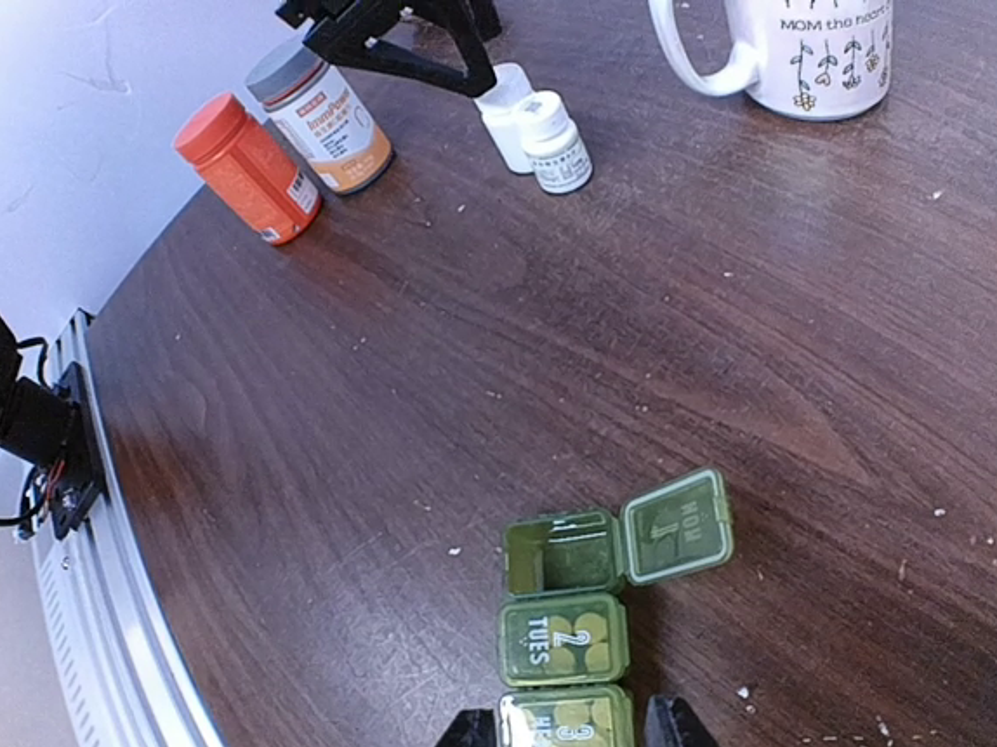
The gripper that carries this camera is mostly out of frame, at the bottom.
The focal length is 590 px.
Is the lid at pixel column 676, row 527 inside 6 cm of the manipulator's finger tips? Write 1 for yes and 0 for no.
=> 0
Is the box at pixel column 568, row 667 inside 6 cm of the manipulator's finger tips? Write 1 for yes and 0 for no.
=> 0
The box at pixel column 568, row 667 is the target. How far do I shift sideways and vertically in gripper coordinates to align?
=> right 0.1 cm, down 5.3 cm
